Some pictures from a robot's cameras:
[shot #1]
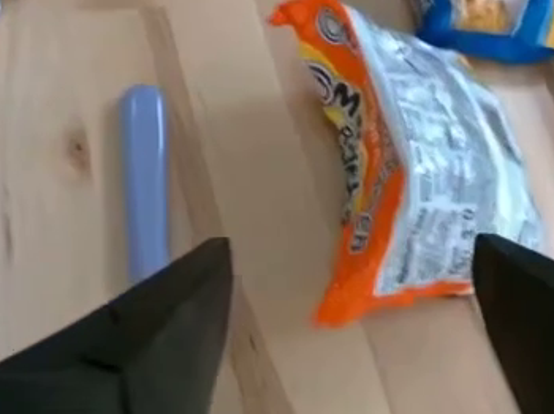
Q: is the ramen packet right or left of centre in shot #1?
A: Right.
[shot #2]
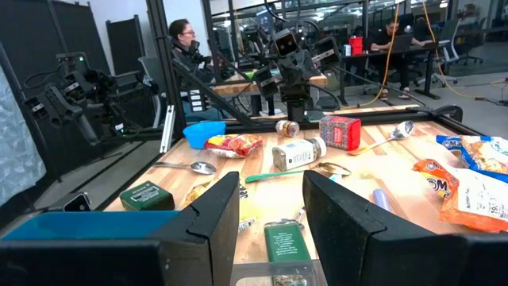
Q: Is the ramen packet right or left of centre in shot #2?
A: Right.
